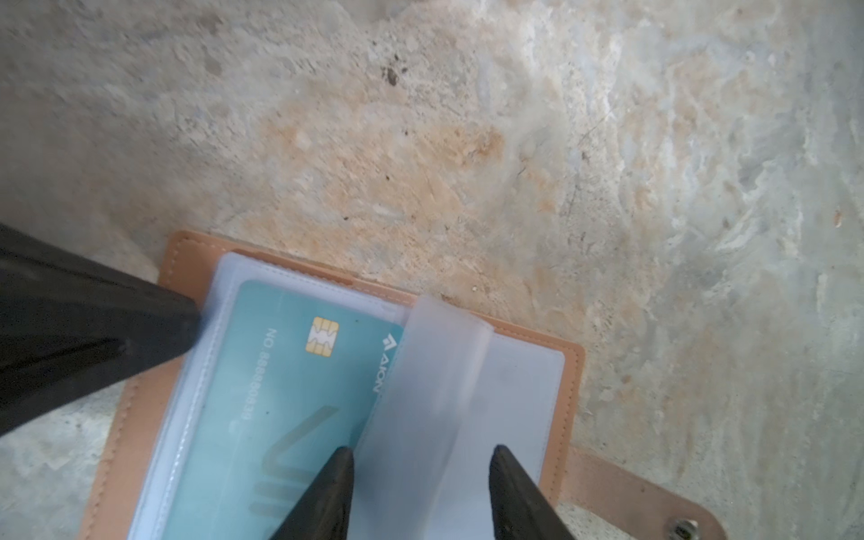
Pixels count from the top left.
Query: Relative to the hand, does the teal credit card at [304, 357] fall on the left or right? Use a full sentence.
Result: The side of the gripper that the teal credit card at [304, 357] is on is the left.
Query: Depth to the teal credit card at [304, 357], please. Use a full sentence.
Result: The estimated depth of the teal credit card at [304, 357] from the camera is 99 millimetres.
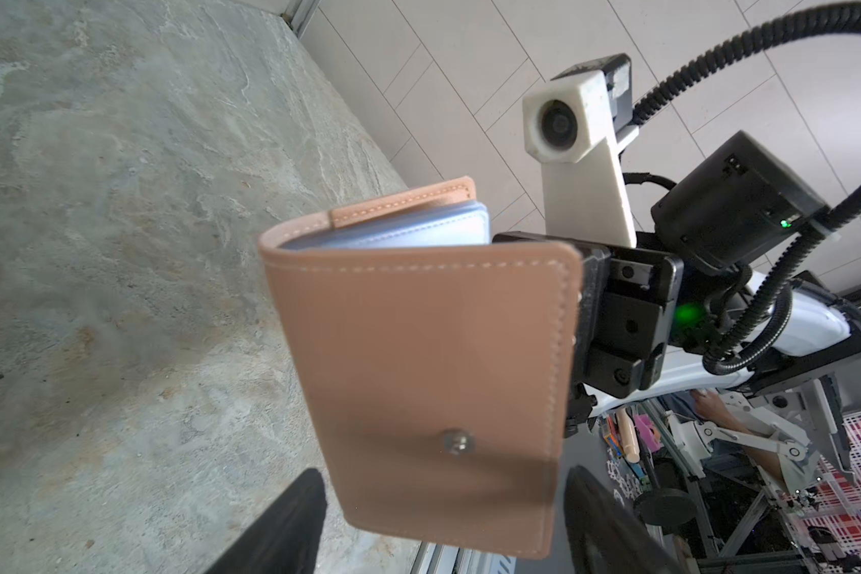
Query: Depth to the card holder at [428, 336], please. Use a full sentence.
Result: The estimated depth of the card holder at [428, 336] from the camera is 78 millimetres.
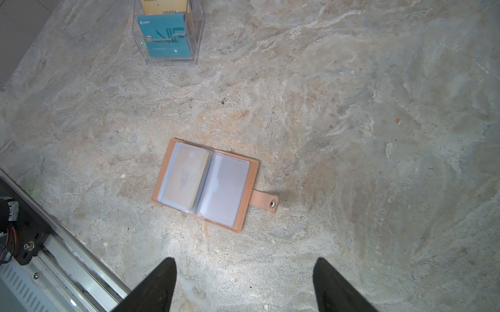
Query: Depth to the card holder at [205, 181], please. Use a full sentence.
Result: The estimated depth of the card holder at [205, 181] from the camera is 278 millimetres.
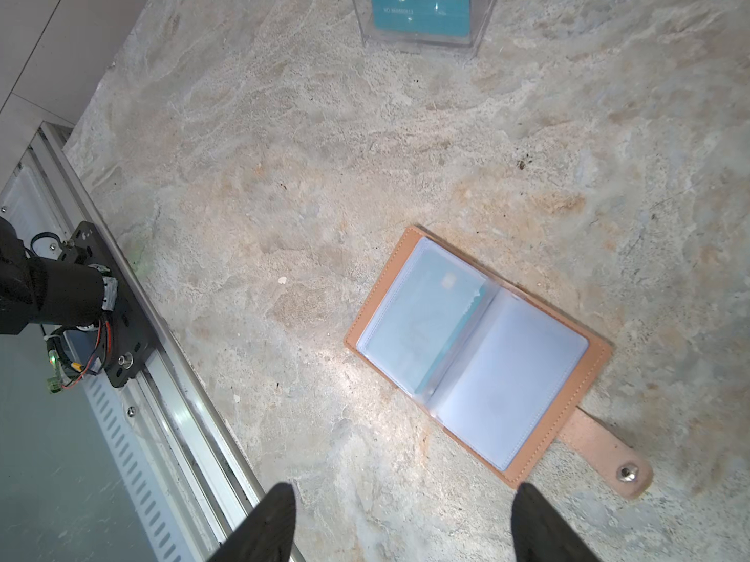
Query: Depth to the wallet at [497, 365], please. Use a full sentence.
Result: The estimated depth of the wallet at [497, 365] from the camera is 231 millimetres.
